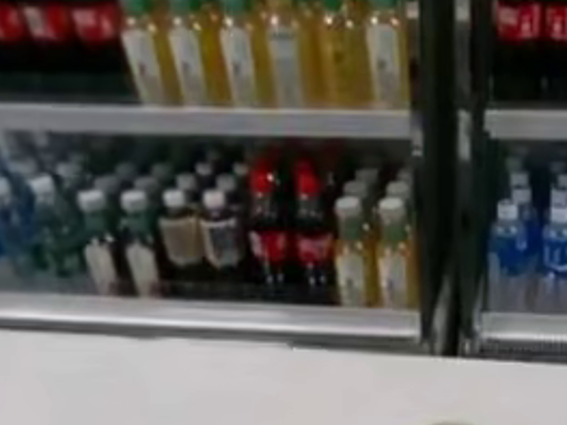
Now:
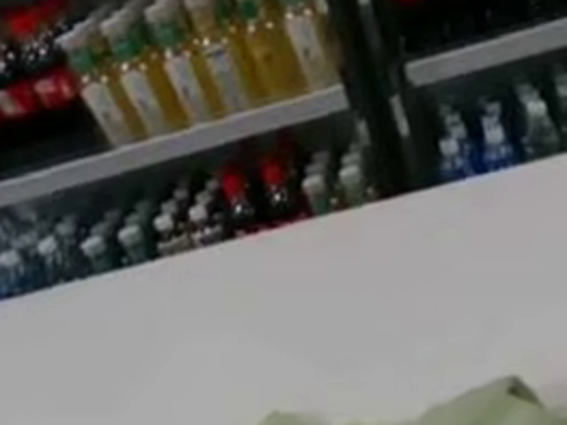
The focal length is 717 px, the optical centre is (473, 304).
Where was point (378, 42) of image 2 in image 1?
[464, 75]
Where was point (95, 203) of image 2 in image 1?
[110, 150]
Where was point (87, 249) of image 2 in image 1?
[84, 201]
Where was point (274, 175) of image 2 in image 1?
[309, 185]
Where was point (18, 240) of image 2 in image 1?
[13, 165]
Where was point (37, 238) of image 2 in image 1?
[35, 171]
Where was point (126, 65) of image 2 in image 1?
[179, 20]
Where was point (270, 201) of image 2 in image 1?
[296, 211]
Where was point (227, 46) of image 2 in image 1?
[296, 31]
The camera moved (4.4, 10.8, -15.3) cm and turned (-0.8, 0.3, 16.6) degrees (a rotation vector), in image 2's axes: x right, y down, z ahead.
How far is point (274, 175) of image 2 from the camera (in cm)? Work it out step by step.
In image 1: (309, 185)
Lens distortion: small
Without the rotation = (309, 185) rotated by (0.8, -0.3, -16.6) degrees = (276, 227)
Shift in y = 227 - 175 = 52 px
Pixels from centre = 227 - 304 = -77 px
Depth = (focal length · move down - pixels from centre · move ahead) / shift = (717 · 10.8 - (-77) · (-15.3)) / 52 = (7743.6 - 1178.1) / 52 = 6565.5 / 52 = 126.3 cm
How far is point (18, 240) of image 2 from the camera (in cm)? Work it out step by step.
In image 1: (13, 165)
Lens distortion: small
Without the rotation = (13, 165) rotated by (0.8, -0.3, -16.6) degrees = (-15, 293)
Shift in y = 293 - 240 = 53 px
Pixels from centre = 293 - 304 = -11 px
Depth = (focal length · move down - pixels from centre · move ahead) / shift = (717 · 10.8 - (-11) · (-15.3)) / 53 = (7743.6 - 168.3) / 53 = 7575.3 / 53 = 142.9 cm
